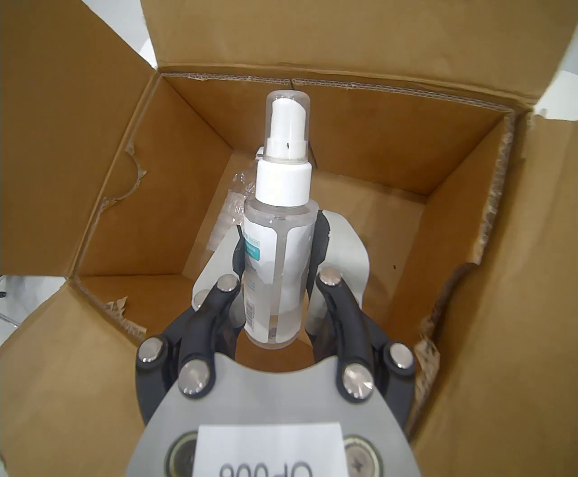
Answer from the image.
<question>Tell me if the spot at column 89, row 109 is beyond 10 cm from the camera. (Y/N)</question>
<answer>Y.</answer>
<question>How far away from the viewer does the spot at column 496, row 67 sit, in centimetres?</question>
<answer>9.9 cm.</answer>
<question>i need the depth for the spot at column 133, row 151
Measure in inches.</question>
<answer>8.5 in.</answer>
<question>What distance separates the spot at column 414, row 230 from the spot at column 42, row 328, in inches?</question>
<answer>15.0 in.</answer>
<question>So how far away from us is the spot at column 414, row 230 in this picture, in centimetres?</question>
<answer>25.0 cm.</answer>
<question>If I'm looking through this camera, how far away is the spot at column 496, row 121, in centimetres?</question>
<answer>11.7 cm.</answer>
